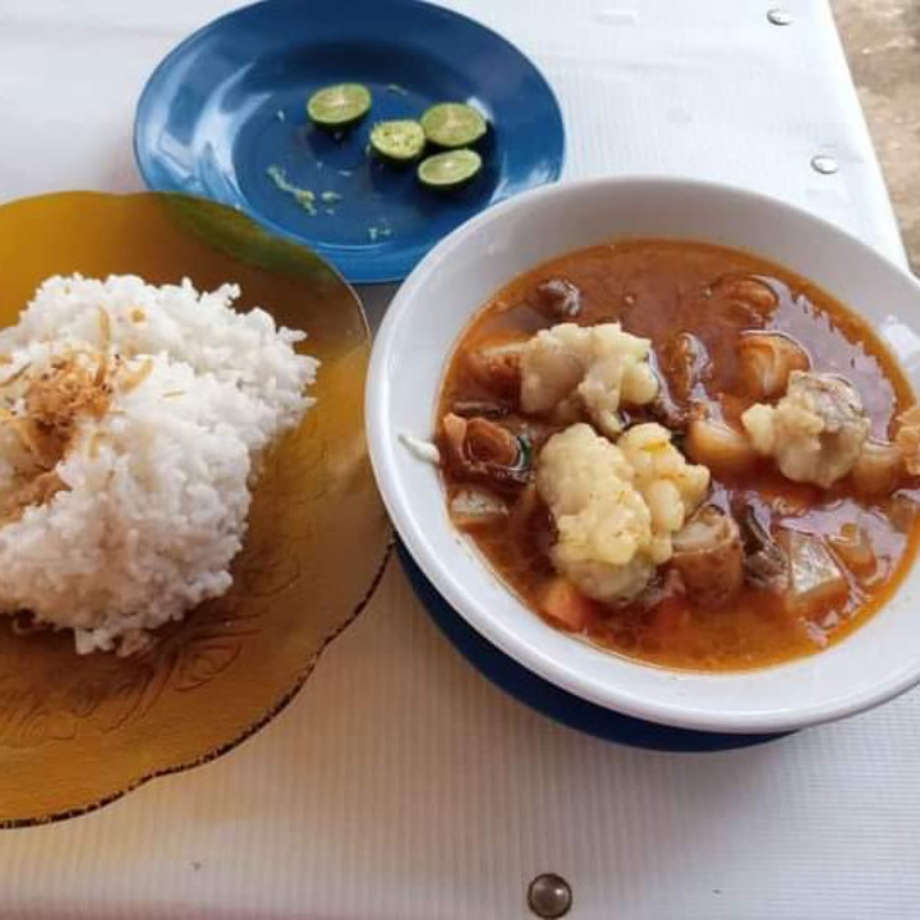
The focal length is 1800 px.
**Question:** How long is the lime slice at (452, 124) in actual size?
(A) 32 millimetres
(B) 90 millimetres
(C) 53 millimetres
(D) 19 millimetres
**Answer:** (A) 32 millimetres

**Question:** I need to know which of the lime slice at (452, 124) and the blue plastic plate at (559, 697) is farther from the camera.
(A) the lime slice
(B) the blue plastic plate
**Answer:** (A) the lime slice

